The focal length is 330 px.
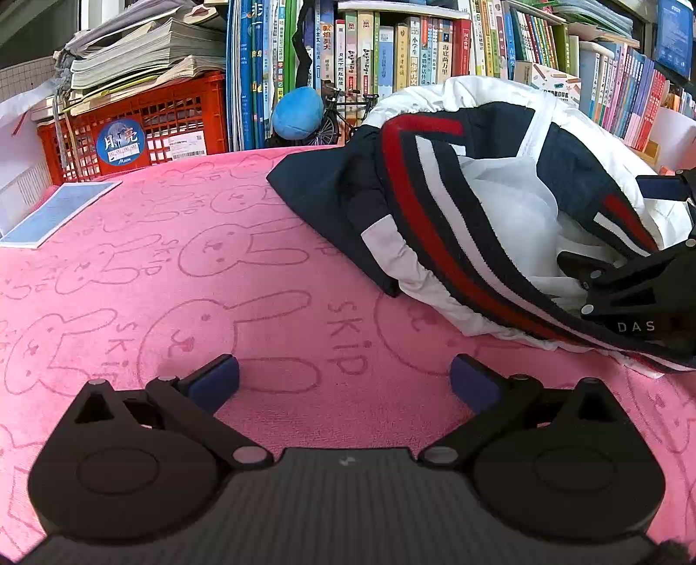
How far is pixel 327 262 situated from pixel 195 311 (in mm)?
92

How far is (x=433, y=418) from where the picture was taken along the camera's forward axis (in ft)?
0.426

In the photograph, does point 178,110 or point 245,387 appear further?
point 178,110

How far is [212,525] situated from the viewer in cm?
3.9

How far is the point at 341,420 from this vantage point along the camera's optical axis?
0.425 ft

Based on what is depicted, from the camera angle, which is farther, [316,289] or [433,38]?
[433,38]

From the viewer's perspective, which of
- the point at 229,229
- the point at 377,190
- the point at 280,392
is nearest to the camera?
the point at 280,392

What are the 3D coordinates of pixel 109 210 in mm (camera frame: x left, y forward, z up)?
(280, 303, 85)

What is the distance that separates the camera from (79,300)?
182 mm

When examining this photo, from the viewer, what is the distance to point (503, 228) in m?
0.156

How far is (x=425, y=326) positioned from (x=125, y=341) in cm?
17.4

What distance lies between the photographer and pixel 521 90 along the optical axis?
0.593 feet

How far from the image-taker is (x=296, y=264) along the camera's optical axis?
0.713 feet

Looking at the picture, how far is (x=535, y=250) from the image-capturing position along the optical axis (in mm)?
155

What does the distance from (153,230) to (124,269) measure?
0.060m

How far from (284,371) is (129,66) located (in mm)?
425

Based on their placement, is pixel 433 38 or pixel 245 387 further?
pixel 433 38

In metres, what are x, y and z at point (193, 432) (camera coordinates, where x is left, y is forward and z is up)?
(0.037, 0.066, -0.036)

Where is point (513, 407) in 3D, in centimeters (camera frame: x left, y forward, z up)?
(-4.5, 7.5, -3.4)

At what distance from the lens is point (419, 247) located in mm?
154

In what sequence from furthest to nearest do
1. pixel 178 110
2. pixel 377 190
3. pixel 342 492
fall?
pixel 178 110, pixel 377 190, pixel 342 492

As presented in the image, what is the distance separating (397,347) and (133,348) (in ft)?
0.481

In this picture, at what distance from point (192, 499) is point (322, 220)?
0.213 metres
